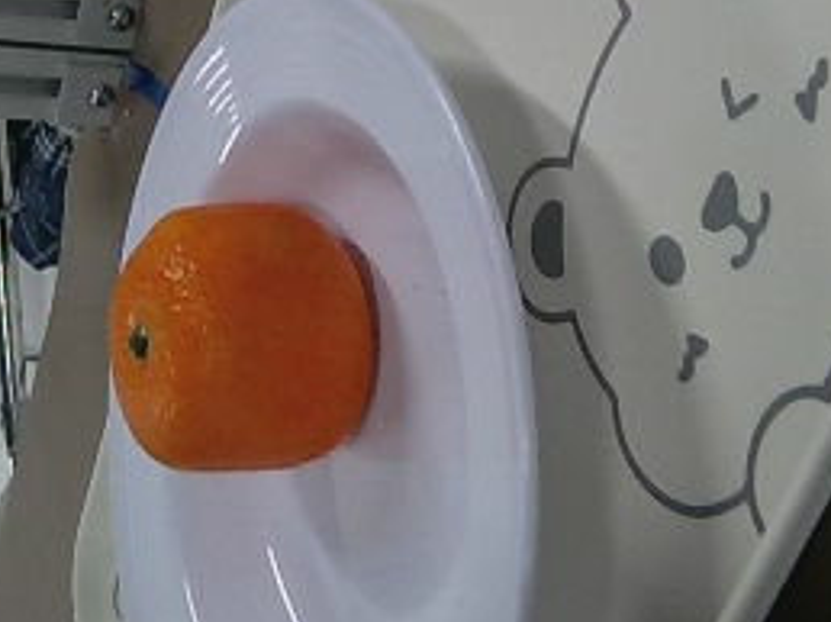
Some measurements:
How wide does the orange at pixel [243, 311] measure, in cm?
6.6
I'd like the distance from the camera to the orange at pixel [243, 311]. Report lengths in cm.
36.0
